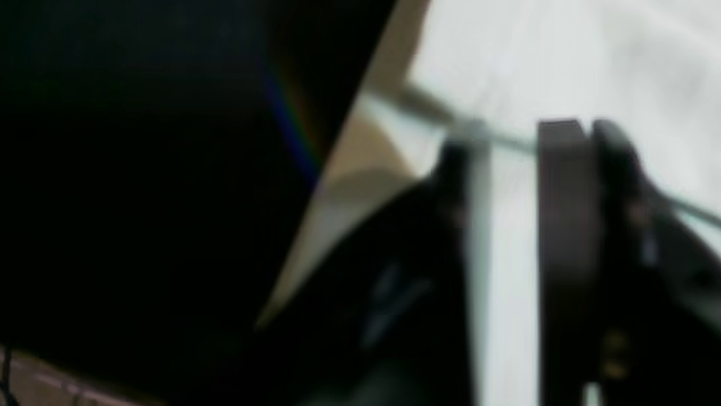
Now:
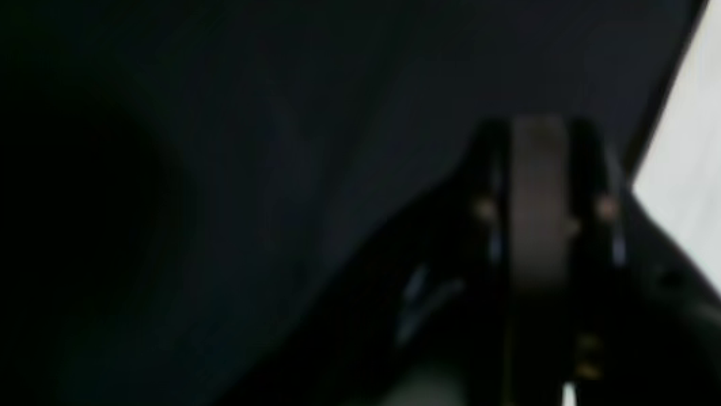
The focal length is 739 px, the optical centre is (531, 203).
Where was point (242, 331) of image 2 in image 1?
out of view
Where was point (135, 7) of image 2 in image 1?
out of view
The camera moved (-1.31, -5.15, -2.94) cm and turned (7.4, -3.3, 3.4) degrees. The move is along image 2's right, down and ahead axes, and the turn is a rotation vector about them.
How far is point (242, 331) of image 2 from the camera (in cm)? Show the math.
In image 1: out of view, so can't triangulate
Depth by eye ≈ 16.6 cm
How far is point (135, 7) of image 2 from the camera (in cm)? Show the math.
In image 1: out of view, so can't triangulate
Depth by eye ≈ 17.7 cm
